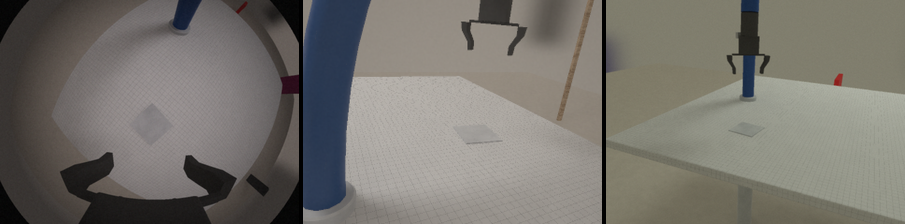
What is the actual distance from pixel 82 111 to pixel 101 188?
170.0cm

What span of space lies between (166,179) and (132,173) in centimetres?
13.8

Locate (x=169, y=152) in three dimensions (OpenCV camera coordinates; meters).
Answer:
(0.072, 0.144, 0.340)

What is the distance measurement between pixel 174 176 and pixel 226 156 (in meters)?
0.251

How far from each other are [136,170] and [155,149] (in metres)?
0.123

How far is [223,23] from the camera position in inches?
11.21

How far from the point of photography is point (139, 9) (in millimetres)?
293

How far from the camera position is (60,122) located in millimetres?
342

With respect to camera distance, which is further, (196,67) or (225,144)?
(225,144)

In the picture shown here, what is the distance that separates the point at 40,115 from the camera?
3.880 feet

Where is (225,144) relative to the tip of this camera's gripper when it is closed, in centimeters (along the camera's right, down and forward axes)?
(32.3, 7.6, 21.8)

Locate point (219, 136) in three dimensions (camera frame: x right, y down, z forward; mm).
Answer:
(277, 95, 332)

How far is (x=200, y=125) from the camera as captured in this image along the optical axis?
1.083 feet

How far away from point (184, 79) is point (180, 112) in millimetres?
115

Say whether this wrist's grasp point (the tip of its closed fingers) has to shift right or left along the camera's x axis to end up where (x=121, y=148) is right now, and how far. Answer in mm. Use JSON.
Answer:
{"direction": "left", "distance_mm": 99}

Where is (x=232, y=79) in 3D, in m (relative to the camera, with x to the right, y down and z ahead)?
(0.348, -0.135, 0.312)

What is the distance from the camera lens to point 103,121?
1.102 feet

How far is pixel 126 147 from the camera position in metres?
0.342

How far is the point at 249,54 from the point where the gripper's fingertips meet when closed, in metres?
0.685

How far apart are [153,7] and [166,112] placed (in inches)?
18.85

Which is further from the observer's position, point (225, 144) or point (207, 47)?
point (225, 144)

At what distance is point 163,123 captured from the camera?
0.328 metres

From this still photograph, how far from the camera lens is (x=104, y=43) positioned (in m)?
0.312

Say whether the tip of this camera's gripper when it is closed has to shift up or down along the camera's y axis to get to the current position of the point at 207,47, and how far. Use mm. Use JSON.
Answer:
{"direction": "up", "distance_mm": 319}
